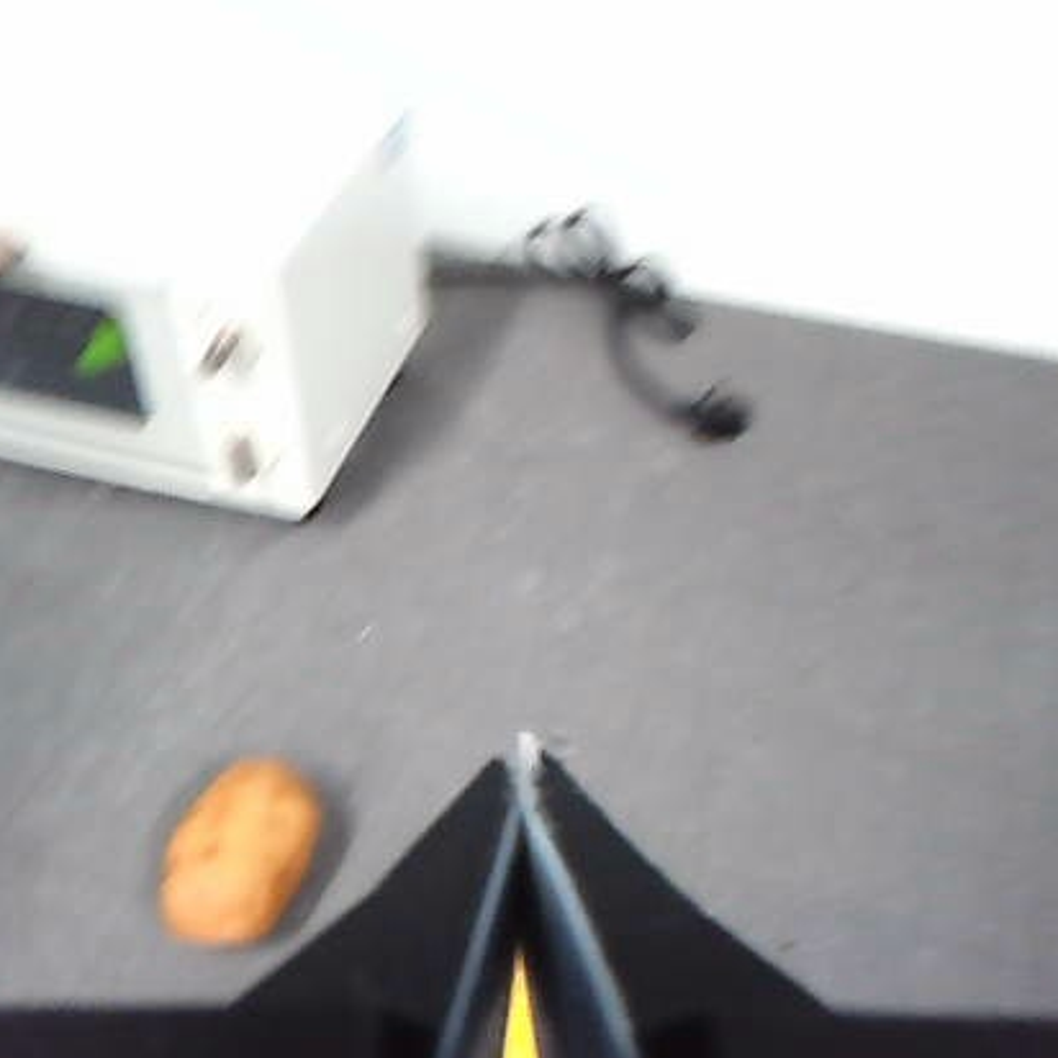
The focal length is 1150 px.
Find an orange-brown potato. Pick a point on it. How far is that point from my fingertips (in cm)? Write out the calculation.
Where the fingertips would meet: pixel (525, 784), depth ≈ 13.4 cm
Orange-brown potato: pixel (240, 848), depth ≈ 52.1 cm
Ahead = object depth − fingertip depth = 52.1 − 13.4 = 38.7 cm
Right of the fingertips ≈ -12.9 cm
Down from the fingertips ≈ 10.4 cm
Total distance = √(ahead² + right² + down²) = √(38.7² + (-12.9)² + 10.4²) = 42.1 cm
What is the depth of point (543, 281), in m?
0.931
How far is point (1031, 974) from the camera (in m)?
0.551
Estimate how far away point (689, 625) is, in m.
0.695
